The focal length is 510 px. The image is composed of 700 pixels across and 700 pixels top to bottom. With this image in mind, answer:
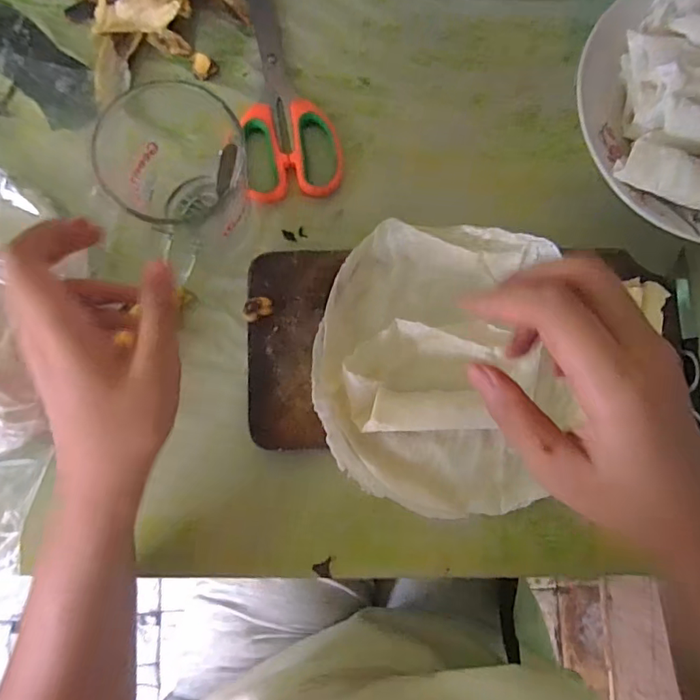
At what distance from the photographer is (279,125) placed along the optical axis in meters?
0.391

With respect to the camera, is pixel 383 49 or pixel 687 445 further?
pixel 383 49

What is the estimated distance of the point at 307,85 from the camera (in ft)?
1.310

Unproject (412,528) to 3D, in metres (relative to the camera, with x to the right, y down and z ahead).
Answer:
(0.045, 0.124, 0.340)

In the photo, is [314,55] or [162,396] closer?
[162,396]

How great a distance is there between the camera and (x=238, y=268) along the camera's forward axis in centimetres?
37.0

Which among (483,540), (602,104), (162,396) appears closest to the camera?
(162,396)

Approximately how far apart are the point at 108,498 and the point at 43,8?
371 millimetres

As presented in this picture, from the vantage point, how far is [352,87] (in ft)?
1.316

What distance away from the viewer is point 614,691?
799mm

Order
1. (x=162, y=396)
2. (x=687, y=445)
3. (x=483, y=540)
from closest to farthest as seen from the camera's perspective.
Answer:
1. (x=687, y=445)
2. (x=162, y=396)
3. (x=483, y=540)

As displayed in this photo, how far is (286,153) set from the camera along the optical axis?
1.256ft

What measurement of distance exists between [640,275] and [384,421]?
21.3 centimetres

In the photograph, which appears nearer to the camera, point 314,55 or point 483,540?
point 483,540

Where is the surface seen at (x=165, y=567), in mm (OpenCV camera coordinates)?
(-115, 139, 324)

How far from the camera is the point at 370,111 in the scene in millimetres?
397

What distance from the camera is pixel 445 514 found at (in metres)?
0.337

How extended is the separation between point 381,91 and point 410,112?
0.027 metres

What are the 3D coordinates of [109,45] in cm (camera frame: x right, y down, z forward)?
(-16.8, -21.4, 39.8)

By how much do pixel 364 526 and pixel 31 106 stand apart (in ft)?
1.240

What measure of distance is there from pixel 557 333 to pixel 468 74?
0.297 m

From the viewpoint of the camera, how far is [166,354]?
264 mm

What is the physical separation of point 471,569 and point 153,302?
0.839 ft
